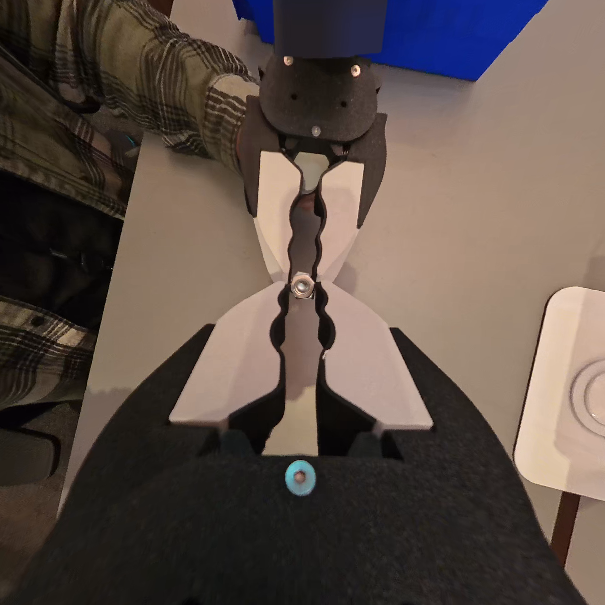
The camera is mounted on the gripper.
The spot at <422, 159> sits 11.9 inches from the camera.
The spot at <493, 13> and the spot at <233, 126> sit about 9.9 inches from each other.
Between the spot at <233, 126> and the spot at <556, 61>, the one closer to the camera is the spot at <233, 126>.
